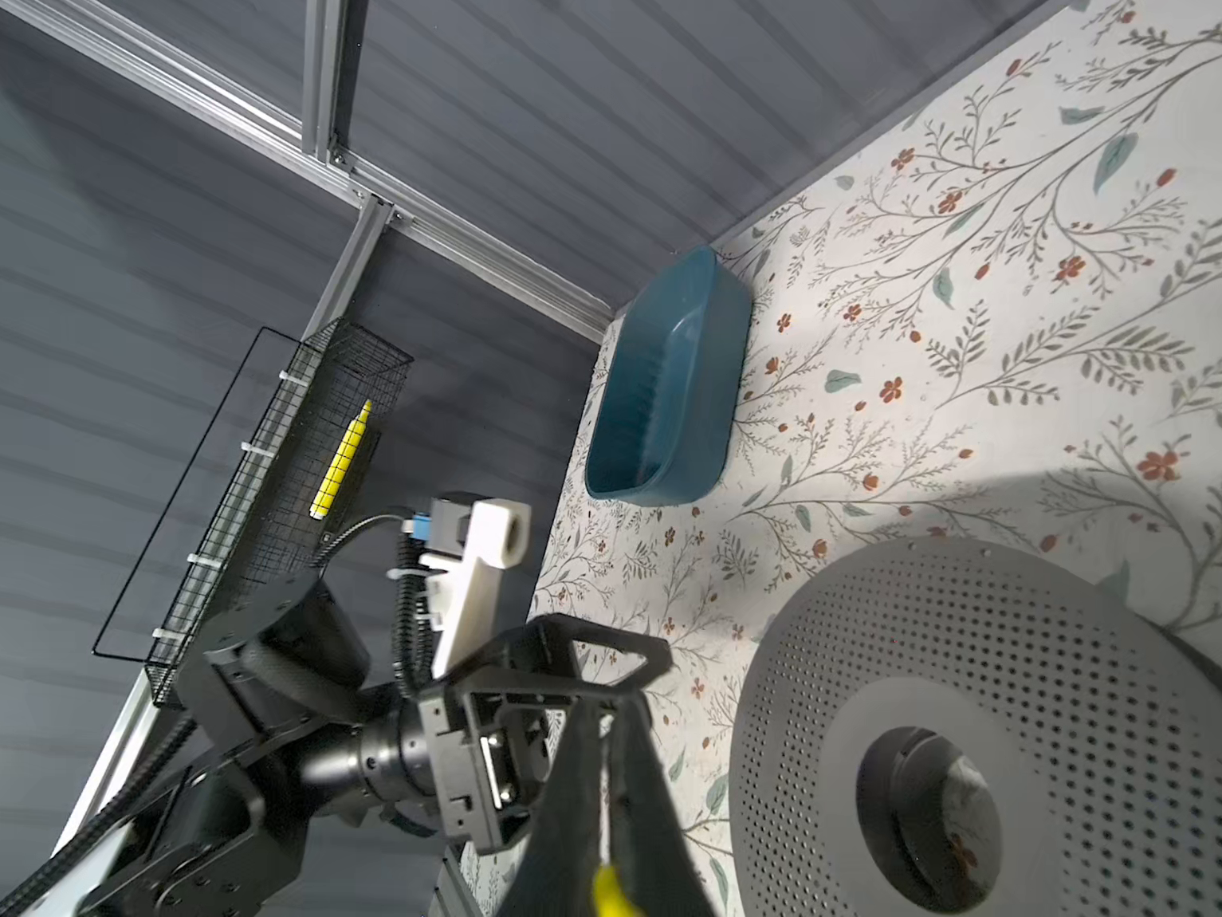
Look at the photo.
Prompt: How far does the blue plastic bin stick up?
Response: It's 65 mm tall.

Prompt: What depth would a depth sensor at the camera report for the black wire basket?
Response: It's roughly 646 mm from the lens.

